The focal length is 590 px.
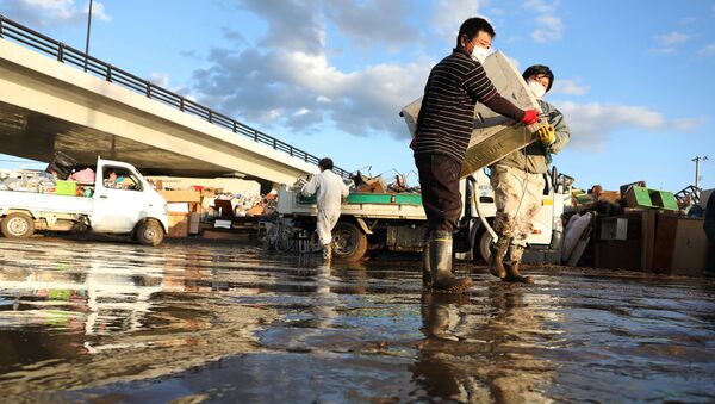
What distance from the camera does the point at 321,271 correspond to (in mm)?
7496

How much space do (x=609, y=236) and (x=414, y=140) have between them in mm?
9387

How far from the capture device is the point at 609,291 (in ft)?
17.8

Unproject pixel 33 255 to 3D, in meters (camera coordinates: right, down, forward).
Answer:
(-4.07, 0.67, 7.41)

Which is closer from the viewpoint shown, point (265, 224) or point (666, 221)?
point (666, 221)

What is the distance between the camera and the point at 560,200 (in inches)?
492

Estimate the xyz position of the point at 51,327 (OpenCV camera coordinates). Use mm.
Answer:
(-1172, 480, 2262)

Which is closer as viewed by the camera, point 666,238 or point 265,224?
point 666,238

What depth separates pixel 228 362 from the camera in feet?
5.92

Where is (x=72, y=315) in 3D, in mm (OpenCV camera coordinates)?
(-1252, 496, 2586)

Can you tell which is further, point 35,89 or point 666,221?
point 35,89

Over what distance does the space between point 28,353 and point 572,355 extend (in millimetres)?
1820

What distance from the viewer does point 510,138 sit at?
568cm

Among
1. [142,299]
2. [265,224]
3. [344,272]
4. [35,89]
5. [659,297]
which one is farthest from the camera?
[35,89]

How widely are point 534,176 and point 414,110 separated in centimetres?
147

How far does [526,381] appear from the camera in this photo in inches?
67.8

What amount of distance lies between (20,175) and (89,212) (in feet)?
7.28

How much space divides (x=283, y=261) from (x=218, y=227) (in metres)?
15.2

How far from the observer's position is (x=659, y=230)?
1188 centimetres

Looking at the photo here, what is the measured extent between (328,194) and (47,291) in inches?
316

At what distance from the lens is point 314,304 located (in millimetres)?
3453

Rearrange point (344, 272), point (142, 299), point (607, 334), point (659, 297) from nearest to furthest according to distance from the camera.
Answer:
1. point (607, 334)
2. point (142, 299)
3. point (659, 297)
4. point (344, 272)

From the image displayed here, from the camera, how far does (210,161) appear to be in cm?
3653
